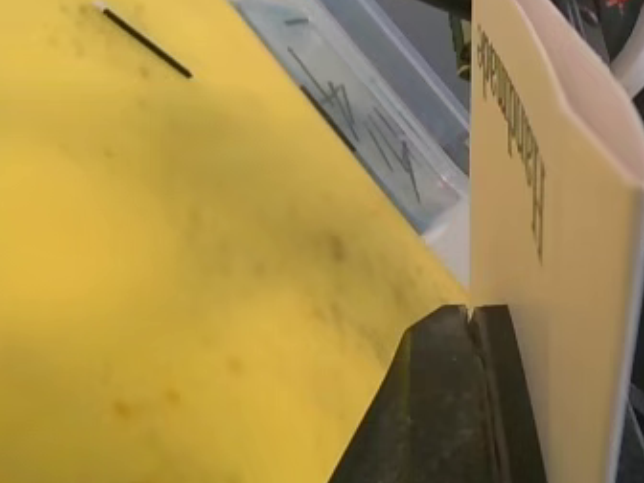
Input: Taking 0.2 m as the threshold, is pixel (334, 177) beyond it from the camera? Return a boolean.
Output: True
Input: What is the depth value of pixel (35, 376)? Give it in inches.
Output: About 7.8 in.
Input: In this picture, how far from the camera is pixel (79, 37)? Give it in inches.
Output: Maybe 12.4 in.
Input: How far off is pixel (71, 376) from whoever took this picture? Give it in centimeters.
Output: Somewhere near 20.5 cm.
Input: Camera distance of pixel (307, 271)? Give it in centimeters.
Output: 32.1 cm or so.
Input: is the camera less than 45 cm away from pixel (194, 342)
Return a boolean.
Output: True
